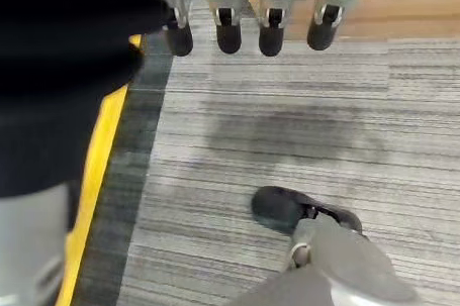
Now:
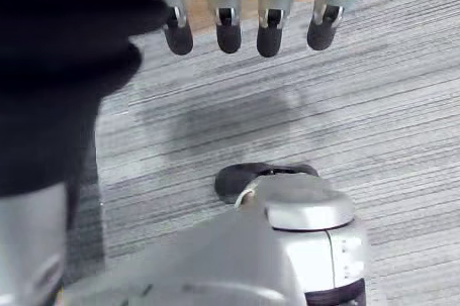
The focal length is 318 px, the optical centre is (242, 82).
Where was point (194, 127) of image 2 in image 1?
[247, 134]
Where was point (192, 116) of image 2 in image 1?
[248, 122]
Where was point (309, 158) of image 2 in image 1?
[356, 206]
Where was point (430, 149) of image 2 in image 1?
out of view
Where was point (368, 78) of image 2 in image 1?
[450, 144]
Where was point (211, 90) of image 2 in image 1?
[275, 103]
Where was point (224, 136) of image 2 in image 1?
[274, 153]
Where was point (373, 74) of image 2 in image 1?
[457, 142]
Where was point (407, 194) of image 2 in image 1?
[458, 287]
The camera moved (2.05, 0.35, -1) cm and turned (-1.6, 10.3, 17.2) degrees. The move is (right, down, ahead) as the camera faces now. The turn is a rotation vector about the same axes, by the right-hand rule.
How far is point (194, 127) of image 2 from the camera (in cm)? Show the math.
Match in image 1: (247, 134)
Lens distortion: small
Without the rotation = (247, 134) rotated by (1.6, -10.3, -17.2) degrees = (204, 130)
Shift in x = 204 - 194 = 10 px
Pixels from centre = 204 - 242 = -38 px
Depth = (focal length × move right - pixels from centre × move ahead) / shift = (318 × 2.05 - (-38) × (-1)) / 10 = (651.9 - 38) / 10 = 613.9 / 10 = 61.4 cm
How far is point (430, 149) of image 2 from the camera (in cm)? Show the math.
Match in image 1: out of view, so can't triangulate
Depth by eye ≈ 52.8 cm
